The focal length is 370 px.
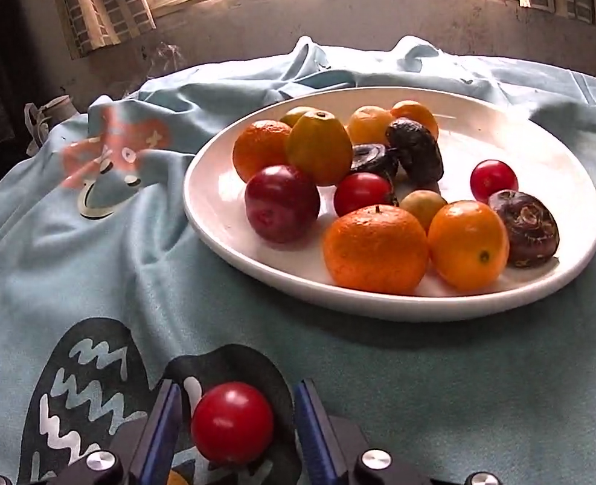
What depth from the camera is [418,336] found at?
145 millimetres

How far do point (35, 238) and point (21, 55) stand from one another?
1460 millimetres

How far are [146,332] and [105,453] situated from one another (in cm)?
9.3

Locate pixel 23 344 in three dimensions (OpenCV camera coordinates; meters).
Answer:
(-0.164, 0.057, 0.173)

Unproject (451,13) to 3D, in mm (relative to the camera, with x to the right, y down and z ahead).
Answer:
(426, -616, 791)

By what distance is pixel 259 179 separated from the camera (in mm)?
184

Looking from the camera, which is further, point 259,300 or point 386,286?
point 259,300

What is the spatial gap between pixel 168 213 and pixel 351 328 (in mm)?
147

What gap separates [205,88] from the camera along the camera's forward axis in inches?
14.17

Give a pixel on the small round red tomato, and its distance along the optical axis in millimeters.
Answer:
(232, 423), 106 millimeters

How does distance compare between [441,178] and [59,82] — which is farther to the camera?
[59,82]

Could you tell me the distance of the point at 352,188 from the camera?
18.9cm

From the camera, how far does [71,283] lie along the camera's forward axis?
206mm

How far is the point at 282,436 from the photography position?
0.387 ft

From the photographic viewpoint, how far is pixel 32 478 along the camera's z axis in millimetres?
109

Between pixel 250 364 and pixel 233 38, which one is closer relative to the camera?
pixel 250 364

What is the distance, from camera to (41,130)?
33.38 inches

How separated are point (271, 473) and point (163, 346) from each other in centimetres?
7.1
